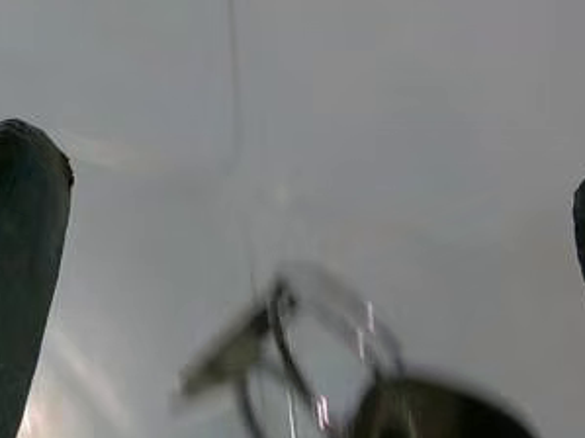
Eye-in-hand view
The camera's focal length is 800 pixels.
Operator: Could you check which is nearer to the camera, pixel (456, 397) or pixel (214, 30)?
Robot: pixel (456, 397)
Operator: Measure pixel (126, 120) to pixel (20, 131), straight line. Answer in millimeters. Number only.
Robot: 62
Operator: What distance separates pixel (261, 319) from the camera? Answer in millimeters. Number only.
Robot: 138
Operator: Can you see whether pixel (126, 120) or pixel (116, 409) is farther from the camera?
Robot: pixel (126, 120)
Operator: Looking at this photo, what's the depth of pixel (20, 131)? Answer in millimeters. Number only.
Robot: 92
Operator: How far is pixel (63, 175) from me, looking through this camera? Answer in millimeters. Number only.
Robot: 99
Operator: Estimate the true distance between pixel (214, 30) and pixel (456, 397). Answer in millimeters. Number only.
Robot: 94
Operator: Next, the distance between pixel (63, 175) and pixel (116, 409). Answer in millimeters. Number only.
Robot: 42
